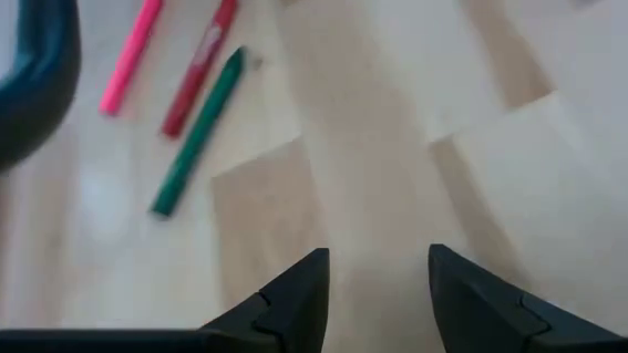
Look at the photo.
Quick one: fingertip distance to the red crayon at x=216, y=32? 132 millimetres
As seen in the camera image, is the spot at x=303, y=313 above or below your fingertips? below
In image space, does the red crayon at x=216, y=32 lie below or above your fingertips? above
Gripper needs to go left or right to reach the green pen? left
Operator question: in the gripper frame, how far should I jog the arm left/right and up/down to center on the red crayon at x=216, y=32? left: 71 millimetres, up: 73 millimetres
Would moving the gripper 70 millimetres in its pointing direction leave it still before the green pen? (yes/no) no
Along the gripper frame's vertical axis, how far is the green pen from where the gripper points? up: 24 millimetres
